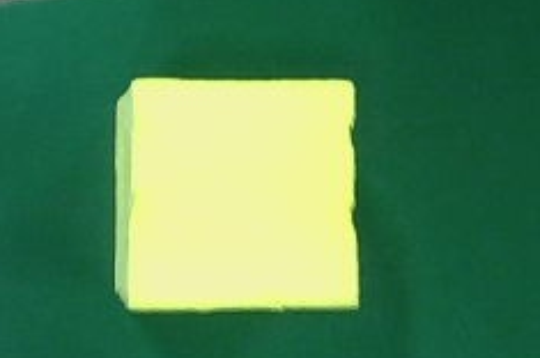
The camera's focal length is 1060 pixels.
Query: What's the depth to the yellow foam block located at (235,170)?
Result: Roughly 31.6 centimeters from the viewpoint.
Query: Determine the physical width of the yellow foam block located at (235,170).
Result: About 7.0 centimeters across.
